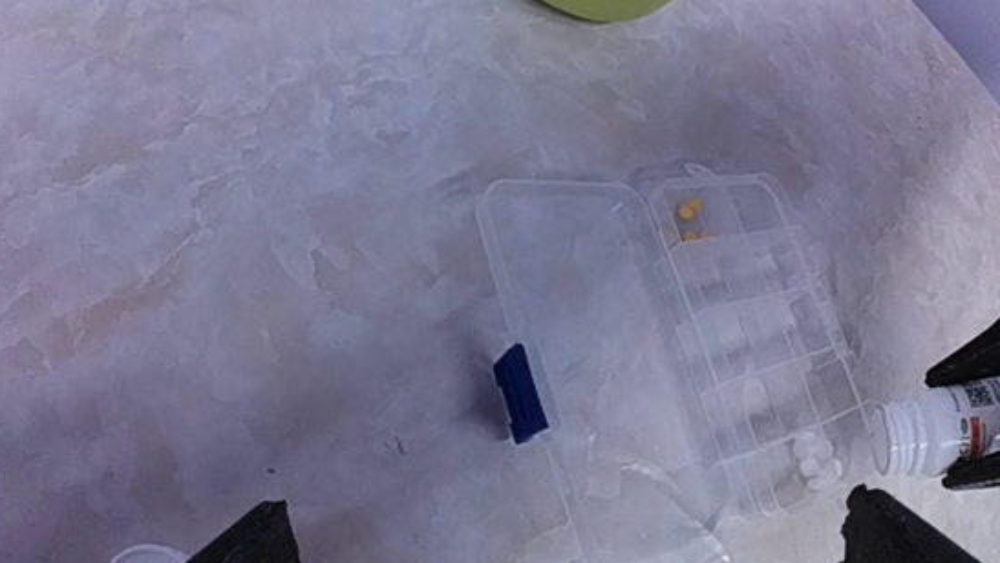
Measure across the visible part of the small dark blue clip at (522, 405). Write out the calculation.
Actual size ≈ 2.5 cm
Opposite edges: (506, 354), (532, 435)
Size in the image = √((532 - 506)² + (435 - 354)²) = 85 px
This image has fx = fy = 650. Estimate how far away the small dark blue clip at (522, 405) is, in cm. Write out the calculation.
Depth = focal length · actual size / size in the image = 650 · 2.5 / 85 = 19.1 cm
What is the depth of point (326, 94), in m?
0.217
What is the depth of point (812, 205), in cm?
29.1
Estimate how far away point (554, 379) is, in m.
0.199
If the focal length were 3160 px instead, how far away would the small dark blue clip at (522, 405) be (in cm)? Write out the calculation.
Depth = focal length · actual size / size in the image = 3160 · 2.5 / 85 = 92.9 cm
